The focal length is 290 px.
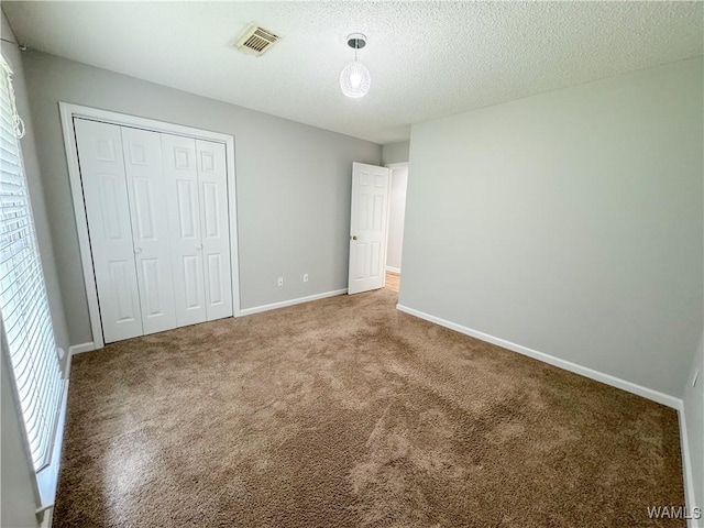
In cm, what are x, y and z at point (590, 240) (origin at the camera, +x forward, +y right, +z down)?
(231, 191, -19)

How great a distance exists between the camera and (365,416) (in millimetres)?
1877

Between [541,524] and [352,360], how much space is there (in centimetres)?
156

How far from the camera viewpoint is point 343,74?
1722 millimetres

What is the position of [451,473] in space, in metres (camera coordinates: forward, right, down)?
(1.50, 0.52, 1.09)

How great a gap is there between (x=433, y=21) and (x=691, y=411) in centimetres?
274

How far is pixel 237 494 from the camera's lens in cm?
135

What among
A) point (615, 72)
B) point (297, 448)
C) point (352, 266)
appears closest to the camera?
point (297, 448)

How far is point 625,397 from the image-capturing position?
7.06 ft

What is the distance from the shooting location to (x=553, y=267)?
8.26 ft

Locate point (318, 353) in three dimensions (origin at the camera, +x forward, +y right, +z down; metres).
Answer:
(2.64, -0.31, 0.82)

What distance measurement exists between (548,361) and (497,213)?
56.2 inches

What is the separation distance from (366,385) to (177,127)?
9.40 ft

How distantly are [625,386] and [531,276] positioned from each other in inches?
41.1

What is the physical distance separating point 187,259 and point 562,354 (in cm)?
368

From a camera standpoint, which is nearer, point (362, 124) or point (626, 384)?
point (626, 384)

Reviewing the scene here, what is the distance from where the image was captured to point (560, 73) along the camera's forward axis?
211 centimetres

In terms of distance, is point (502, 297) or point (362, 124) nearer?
point (502, 297)

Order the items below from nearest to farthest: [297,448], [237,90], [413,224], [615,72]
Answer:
1. [297,448]
2. [615,72]
3. [237,90]
4. [413,224]

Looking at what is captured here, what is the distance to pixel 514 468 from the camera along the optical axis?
1538 mm

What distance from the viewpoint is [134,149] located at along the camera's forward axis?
100.0 inches

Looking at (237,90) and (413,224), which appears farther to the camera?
(413,224)

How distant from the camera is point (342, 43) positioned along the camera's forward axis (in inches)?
72.7
